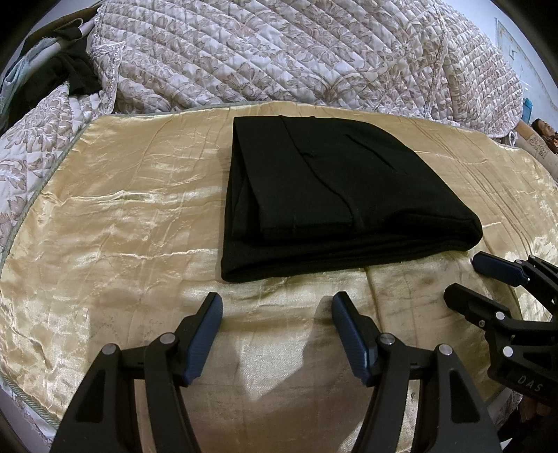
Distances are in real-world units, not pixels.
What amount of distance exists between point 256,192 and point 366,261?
79 mm

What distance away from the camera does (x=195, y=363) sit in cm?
6.8

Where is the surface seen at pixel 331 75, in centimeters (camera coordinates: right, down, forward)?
(11.0, -32.4, 32.1)

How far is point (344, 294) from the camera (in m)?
0.106

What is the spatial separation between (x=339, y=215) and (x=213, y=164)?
6.60 inches

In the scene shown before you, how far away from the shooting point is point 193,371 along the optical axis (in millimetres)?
65

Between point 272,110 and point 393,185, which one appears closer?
point 393,185

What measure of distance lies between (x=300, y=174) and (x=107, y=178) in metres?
0.232

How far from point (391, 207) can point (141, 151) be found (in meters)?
0.291

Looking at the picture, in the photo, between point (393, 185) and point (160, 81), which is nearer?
point (393, 185)

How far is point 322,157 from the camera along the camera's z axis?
15.8 cm

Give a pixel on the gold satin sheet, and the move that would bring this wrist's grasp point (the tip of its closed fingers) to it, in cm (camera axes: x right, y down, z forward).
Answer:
[122,216], offset (-14.5, -5.6, 3.4)

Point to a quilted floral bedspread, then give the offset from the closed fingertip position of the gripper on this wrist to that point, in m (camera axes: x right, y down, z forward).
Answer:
(296, 56), offset (0.042, -0.392, 0.173)

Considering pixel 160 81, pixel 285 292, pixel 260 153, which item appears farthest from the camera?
pixel 160 81

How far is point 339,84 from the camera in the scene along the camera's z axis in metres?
0.334

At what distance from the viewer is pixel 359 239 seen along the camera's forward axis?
0.116 metres

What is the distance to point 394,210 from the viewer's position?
106 millimetres

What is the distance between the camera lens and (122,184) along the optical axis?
191 mm

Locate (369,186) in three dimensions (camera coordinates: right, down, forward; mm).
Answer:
(60, -34, 125)
